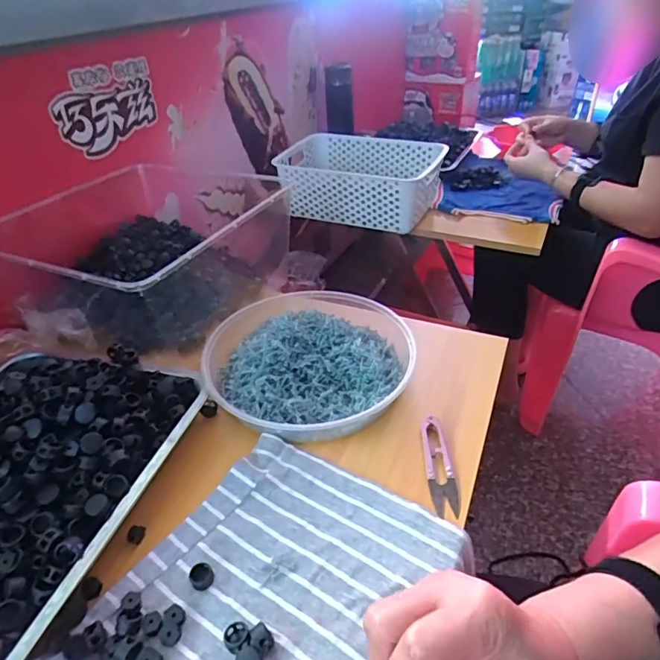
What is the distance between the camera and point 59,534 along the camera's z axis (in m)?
0.351

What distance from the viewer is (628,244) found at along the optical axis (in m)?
0.826

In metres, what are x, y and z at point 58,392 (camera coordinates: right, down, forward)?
(-0.229, 0.052, 0.409)

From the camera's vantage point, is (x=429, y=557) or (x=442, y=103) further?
(x=442, y=103)

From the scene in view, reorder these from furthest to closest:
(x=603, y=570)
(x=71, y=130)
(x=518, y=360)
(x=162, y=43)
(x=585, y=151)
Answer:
(x=518, y=360)
(x=585, y=151)
(x=162, y=43)
(x=71, y=130)
(x=603, y=570)

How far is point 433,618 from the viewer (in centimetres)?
24.6

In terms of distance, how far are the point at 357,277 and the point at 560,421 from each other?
759 mm

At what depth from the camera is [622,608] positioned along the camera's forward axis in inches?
11.47

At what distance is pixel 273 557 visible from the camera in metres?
0.378

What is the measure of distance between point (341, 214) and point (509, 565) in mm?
730

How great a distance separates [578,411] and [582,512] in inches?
12.55

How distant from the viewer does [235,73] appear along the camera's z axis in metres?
0.920

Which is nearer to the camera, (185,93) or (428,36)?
(185,93)

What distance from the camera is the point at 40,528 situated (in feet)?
1.167

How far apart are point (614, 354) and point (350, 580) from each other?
4.223ft

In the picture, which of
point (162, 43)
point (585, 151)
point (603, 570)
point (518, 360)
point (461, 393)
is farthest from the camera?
point (518, 360)

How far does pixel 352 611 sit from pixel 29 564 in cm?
23.1

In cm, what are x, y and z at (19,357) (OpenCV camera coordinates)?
(-34.3, 3.0, 53.7)

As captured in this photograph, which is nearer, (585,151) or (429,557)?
(429,557)

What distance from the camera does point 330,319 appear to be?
0.538m

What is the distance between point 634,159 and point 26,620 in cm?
95.7

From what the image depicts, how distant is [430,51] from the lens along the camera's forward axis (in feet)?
5.618

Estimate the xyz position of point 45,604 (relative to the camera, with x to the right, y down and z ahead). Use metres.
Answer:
(-0.192, 0.185, 0.328)
